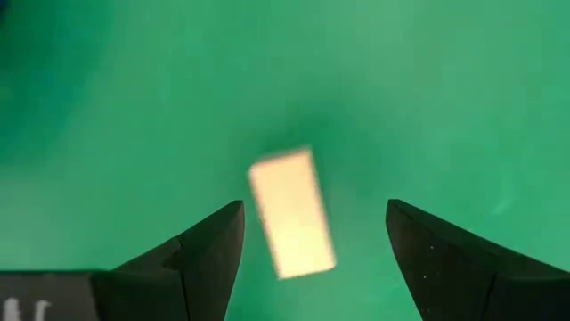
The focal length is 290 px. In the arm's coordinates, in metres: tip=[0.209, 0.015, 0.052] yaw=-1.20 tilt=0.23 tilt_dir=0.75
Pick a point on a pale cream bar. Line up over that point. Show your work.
Pale cream bar: pixel (292, 214)
Where the gripper would land: (314, 190)
Offset right in the image ≈ -0.011 m
Offset up in the image ≈ -0.012 m
Image right, in the arm's axes = (cos(yaw), sin(yaw)) = (cos(-1.20), sin(-1.20)) = (0.362, -0.932)
Image up, in the arm's axes = (-sin(yaw), cos(yaw)) = (0.932, 0.362)
Move = offset right * image right + offset up * image up = -0.011 * (0.362, -0.932) + (-0.012) * (0.932, 0.362) = (-0.015, 0.006) m
Target = tip + move = (0.209, 0.015) + (-0.015, 0.006) = (0.194, 0.021) m
Distance to move = sqrt((-0.015)^2 + 0.006^2) = 0.016 m
Lined up to begin with (within 0.02 m)? 0.016 < 0.02, so yes
